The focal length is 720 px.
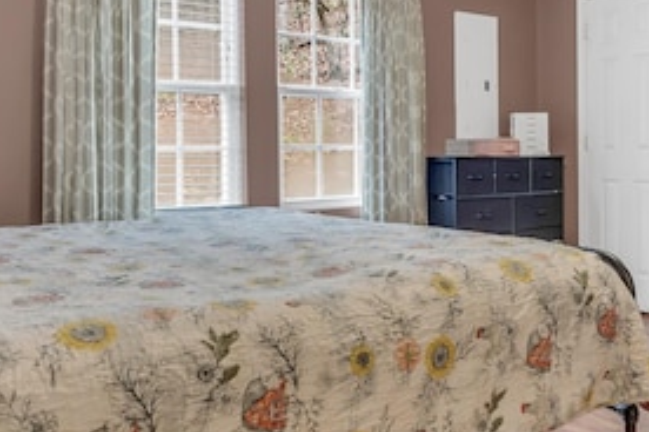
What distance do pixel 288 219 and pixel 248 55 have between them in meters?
1.22

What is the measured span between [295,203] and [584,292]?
2.38 metres

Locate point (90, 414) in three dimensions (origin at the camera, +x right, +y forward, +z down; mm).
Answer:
(-360, 1219, 307)

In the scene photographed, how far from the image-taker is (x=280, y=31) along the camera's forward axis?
395 cm

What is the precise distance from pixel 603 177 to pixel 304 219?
2.53 metres

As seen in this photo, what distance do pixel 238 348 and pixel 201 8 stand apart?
9.09ft

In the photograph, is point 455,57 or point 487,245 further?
point 455,57

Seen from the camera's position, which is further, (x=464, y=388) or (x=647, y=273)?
(x=647, y=273)

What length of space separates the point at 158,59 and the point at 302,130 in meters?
0.87

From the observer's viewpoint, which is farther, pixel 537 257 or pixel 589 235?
pixel 589 235

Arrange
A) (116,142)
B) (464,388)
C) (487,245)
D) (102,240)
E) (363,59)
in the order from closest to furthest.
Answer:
(464,388)
(487,245)
(102,240)
(116,142)
(363,59)

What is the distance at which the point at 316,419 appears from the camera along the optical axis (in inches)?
56.1

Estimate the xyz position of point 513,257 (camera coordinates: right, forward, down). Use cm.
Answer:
(50, 185, 10)

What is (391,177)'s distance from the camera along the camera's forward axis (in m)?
4.15

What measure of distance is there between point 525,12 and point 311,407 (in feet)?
13.6

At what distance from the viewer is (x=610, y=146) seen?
178 inches

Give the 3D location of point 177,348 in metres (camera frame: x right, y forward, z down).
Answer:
(-0.25, 1.31, 0.22)

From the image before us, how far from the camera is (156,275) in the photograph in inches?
69.8

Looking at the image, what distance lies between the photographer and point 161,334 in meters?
1.32

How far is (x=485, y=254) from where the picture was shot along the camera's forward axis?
6.11ft

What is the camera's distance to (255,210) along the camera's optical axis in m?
3.37

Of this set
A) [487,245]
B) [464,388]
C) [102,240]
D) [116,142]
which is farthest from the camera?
[116,142]

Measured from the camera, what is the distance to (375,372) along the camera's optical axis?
58.9 inches
